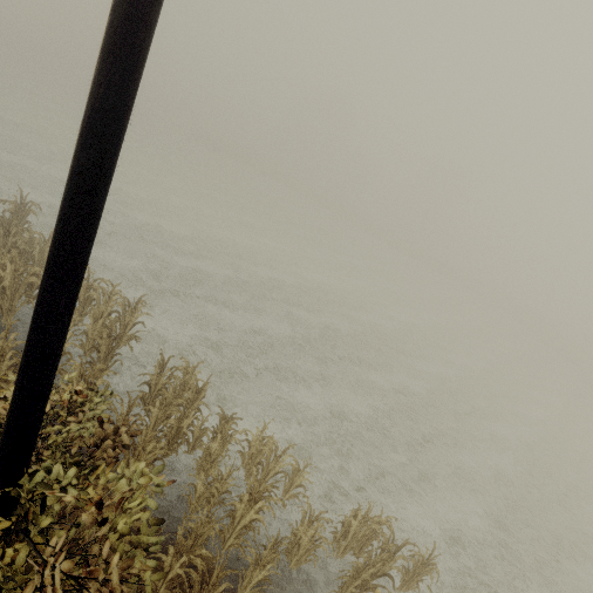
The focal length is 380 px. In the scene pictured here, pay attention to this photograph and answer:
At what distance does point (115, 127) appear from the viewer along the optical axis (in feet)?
8.28

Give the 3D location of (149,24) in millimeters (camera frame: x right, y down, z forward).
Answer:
(-853, -1584, 2361)

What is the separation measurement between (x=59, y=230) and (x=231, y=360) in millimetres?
10964

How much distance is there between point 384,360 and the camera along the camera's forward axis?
1918cm

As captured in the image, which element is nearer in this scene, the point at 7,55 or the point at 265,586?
the point at 265,586

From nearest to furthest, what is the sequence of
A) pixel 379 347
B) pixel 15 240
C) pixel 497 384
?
pixel 15 240
pixel 379 347
pixel 497 384

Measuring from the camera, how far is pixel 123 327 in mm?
10935

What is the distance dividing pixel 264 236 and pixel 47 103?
27.3 m

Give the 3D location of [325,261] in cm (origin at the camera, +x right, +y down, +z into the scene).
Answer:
(264, -298, 3365)

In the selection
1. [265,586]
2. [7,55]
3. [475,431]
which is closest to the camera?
[265,586]

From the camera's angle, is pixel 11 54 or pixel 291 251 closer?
pixel 291 251

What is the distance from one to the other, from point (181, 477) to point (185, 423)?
4.01 feet

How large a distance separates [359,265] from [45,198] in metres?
27.5

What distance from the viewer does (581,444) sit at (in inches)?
838

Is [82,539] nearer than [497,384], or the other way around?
[82,539]

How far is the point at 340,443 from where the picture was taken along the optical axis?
11764 millimetres

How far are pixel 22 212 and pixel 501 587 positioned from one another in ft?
61.2

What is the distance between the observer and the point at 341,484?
1020cm

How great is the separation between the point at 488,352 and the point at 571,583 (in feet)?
71.2

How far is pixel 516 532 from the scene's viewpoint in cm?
1150
